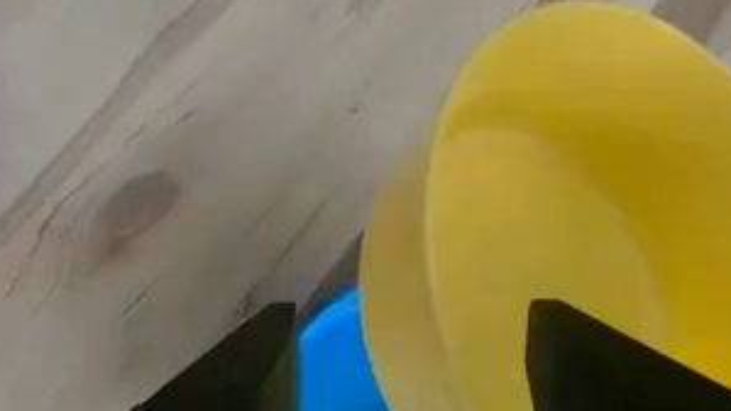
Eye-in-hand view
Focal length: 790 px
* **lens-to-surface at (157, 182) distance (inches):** 10
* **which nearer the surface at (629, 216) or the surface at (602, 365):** surface at (602, 365)
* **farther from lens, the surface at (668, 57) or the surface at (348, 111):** surface at (348, 111)
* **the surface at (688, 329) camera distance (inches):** 8
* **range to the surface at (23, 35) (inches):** 10
